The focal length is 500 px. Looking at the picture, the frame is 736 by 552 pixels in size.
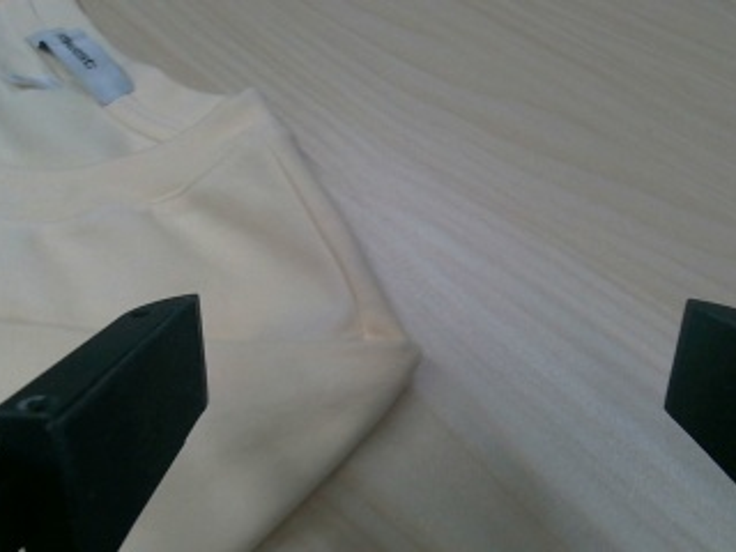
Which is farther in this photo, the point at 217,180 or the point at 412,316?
the point at 217,180

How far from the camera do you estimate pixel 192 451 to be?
119mm

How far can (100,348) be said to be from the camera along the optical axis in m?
0.069

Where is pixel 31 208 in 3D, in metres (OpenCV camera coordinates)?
(-0.107, -0.022, 0.162)

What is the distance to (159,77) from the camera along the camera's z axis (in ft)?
0.638

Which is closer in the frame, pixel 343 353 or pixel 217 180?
pixel 343 353

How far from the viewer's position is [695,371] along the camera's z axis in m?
0.080

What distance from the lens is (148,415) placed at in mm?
71

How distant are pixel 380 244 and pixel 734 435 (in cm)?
10.4

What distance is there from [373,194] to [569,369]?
8.2cm

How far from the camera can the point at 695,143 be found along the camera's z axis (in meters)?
0.182

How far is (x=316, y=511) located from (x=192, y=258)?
0.080m

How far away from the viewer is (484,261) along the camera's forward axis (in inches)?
6.11

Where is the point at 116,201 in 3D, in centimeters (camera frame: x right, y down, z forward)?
(-8.1, -2.4, 16.4)

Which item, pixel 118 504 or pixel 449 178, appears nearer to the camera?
pixel 118 504

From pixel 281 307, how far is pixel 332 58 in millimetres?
112

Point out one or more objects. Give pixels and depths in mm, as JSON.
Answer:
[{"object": "small label", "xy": [81, 60], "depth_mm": 198}]

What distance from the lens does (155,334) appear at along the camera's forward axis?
0.073 m
